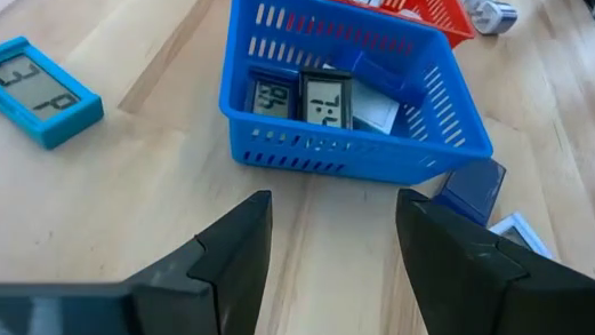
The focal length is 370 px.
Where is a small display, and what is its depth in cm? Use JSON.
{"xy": [24, 80], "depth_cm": 19.5}
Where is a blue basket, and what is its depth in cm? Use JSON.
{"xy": [291, 26], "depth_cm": 25.7}
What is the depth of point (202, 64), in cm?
25.8
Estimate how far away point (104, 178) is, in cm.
19.1
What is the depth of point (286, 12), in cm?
24.9
